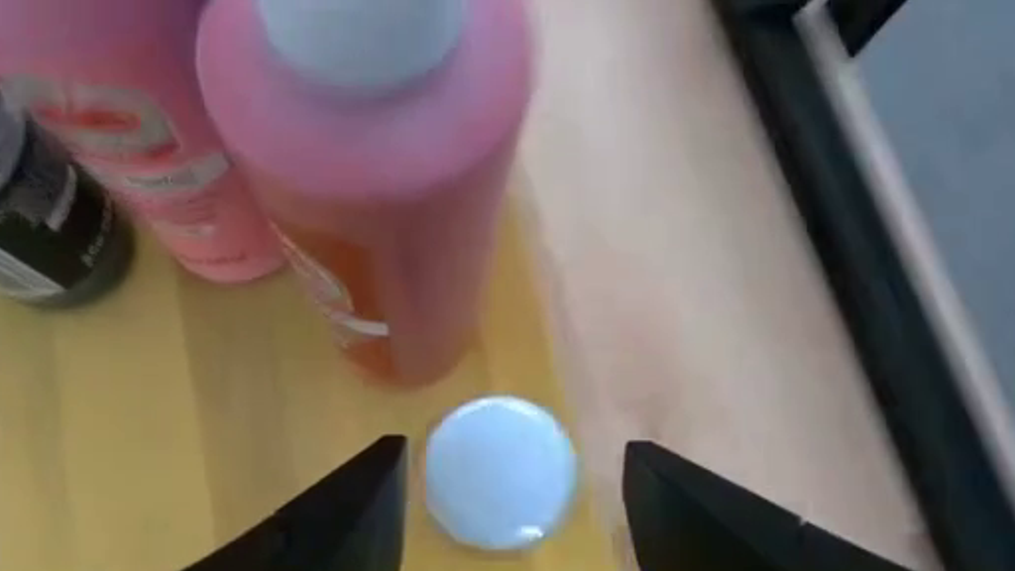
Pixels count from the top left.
Give me the width of the small white-capped bottle, please. [mm]
=> 27 millimetres.
Report the depth value at the small white-capped bottle. [mm]
=> 114 millimetres.
